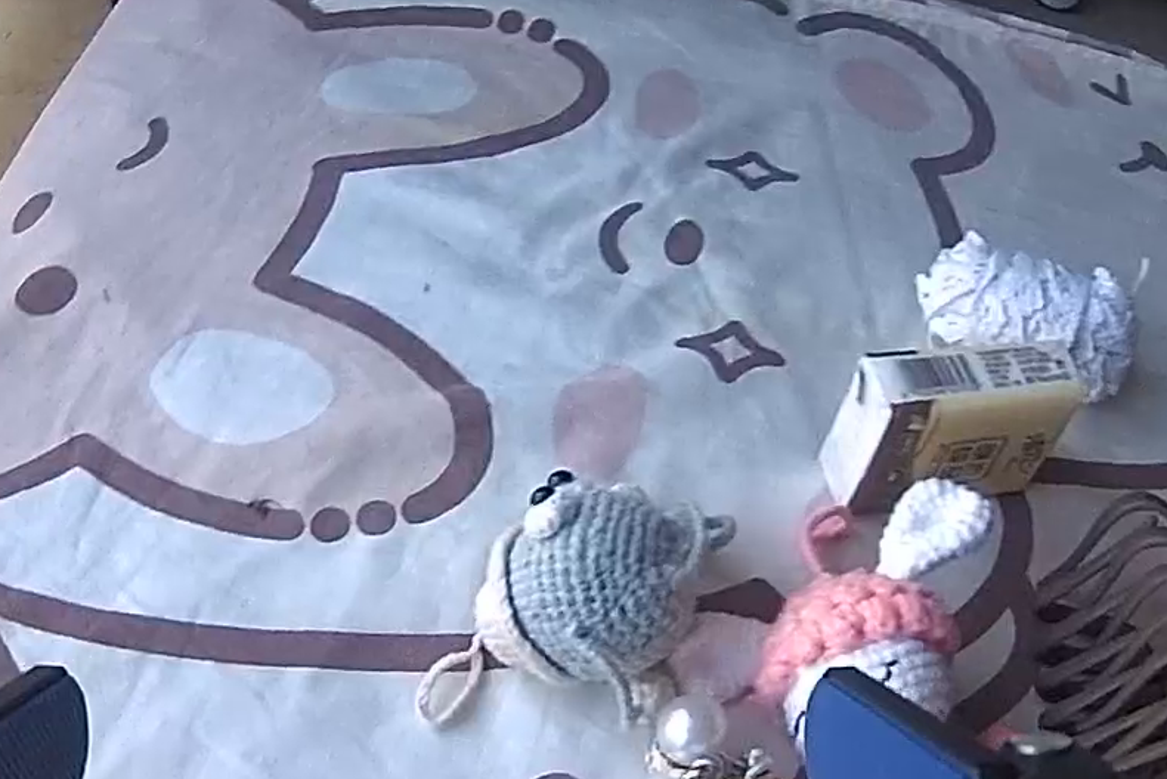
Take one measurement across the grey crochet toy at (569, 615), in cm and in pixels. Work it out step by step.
True span ~ 5.1 cm
Edge pixels: (485, 576), (662, 659)
Span in pixels = sqrt((662 - 485)**2 + (659 - 576)**2) = 195 px
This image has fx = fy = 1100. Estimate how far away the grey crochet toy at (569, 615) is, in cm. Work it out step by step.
Depth = focal length * true span / span in pixels = 1100 * 5.1 / 195 = 28.8 cm
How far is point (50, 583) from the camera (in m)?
0.33
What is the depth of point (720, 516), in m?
0.34
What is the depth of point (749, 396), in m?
0.36
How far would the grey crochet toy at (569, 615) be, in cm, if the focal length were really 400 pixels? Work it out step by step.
Depth = focal length * true span / span in pixels = 400 * 5.1 / 195 = 10.5 cm
